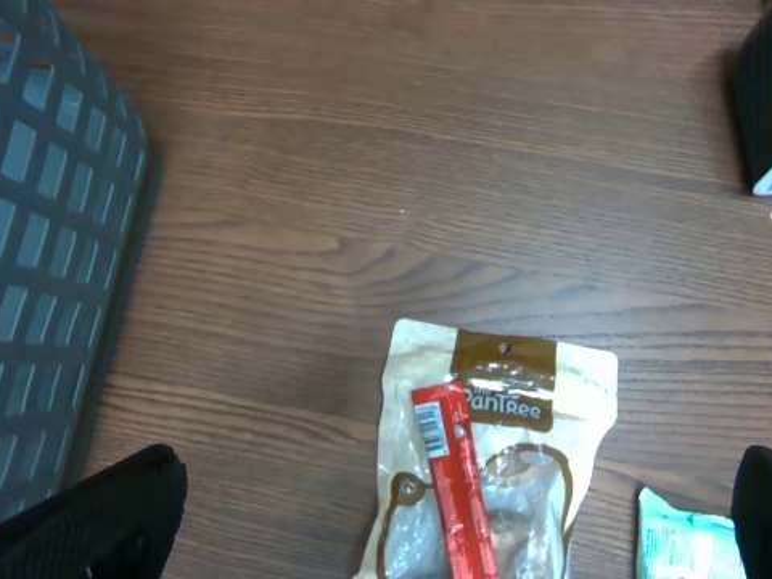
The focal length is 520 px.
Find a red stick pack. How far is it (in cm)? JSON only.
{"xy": [441, 402], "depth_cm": 32.5}
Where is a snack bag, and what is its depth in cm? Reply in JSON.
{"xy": [541, 383], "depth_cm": 34.2}
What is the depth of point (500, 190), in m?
0.384
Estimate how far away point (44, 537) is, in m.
0.065
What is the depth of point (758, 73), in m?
0.357
